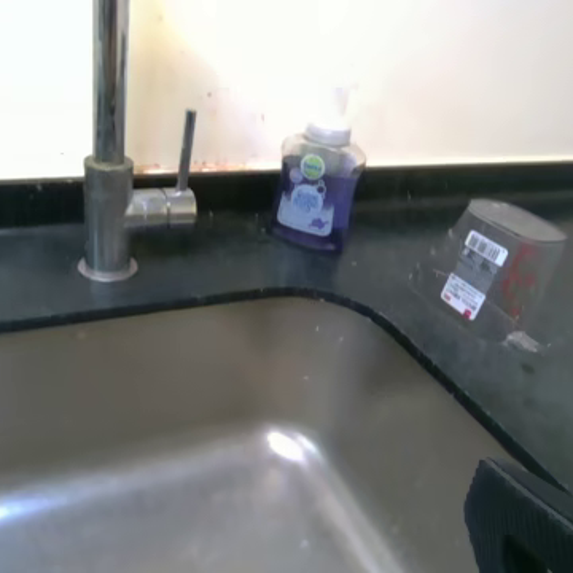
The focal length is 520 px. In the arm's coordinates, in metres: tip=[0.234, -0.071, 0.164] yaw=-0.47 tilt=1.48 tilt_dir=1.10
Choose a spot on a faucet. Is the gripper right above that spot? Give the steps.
Faucet: pixel (105, 144)
Going straight down, the gripper lands: below the picture
Offset right in the picture: about -0.088 m
Offset up in the picture: about 0.335 m
Picture right, in the arm's axes = (cos(yaw), sin(yaw)) = (cos(-0.47), sin(-0.47)) = (0.892, -0.453)
Picture up, in the arm's axes = (-sin(yaw), cos(yaw)) = (0.453, 0.892)
Move = offset right * picture right + offset up * picture up = -0.088 * (0.892, -0.453) + 0.335 * (0.453, 0.892) = (0.073, 0.339) m
Goal = tip + move = (0.234, -0.071) + (0.073, 0.339) = (0.307, 0.268) m
Length of the move = sqrt(0.073^2 + 0.339^2) = 0.347 m
Lined up (within 0.02 m)? 0.347 >= 0.02, so no
